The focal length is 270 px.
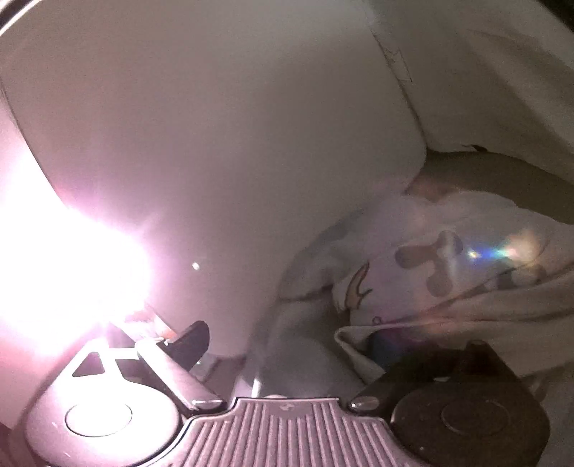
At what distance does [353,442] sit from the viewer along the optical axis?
1.84 inches

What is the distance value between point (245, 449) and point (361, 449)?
0.025m

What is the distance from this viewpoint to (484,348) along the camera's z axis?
0.241ft

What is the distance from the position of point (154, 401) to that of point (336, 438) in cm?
4.8

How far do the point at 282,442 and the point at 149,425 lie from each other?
0.032 m

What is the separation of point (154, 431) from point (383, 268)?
0.467ft

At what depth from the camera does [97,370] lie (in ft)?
0.226

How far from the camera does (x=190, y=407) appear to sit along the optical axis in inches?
2.27

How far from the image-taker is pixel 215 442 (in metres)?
0.047

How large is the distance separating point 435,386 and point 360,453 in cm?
3.0

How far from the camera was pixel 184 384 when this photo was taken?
0.224 ft

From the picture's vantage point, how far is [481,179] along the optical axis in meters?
0.210

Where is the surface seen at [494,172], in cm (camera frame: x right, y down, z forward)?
(21.6, -7.8, 20.5)

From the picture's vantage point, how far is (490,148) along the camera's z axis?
0.223 m

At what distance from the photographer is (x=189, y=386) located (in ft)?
0.221

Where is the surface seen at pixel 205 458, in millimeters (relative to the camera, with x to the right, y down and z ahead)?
(-17, 45, 42)

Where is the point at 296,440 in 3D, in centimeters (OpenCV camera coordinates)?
(0.2, 4.3, 4.8)
